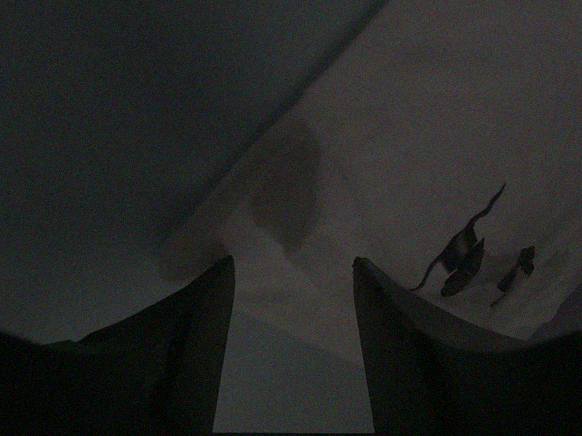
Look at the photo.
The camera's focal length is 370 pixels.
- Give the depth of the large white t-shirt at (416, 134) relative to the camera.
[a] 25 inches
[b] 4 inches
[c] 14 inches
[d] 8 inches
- [d] 8 inches
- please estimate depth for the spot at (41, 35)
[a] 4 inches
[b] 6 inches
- [a] 4 inches
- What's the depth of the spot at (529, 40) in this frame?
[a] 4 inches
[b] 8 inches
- [b] 8 inches
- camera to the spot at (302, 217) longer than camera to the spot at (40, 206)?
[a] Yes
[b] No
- [a] Yes
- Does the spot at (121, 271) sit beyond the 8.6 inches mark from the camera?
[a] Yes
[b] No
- [b] No
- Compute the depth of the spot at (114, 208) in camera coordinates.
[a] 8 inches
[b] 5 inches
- [b] 5 inches
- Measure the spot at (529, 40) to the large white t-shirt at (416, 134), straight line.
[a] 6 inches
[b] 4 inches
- [b] 4 inches
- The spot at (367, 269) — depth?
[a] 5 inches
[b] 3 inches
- [a] 5 inches
